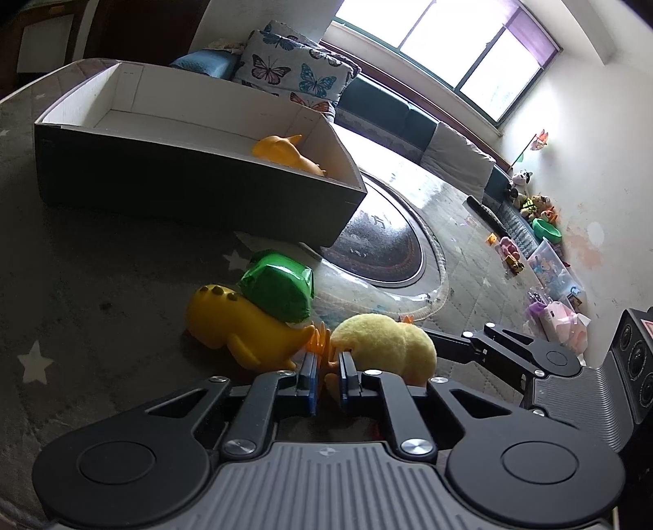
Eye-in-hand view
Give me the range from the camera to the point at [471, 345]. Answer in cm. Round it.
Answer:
19
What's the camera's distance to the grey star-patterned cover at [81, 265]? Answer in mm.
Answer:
154
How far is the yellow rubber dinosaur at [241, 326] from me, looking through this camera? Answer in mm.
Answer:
153
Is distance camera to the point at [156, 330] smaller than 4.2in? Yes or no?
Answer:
No.
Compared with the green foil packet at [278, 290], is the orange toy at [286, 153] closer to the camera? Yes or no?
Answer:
No.
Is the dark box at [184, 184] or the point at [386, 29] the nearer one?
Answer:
dark box at [184, 184]
